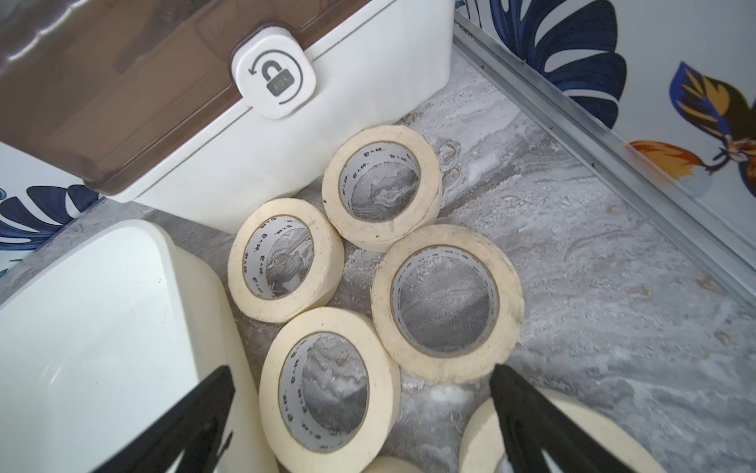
Prompt: Is the brown lid located at (177, 99) less than 40 cm away from the gripper tips or not?
Response: yes

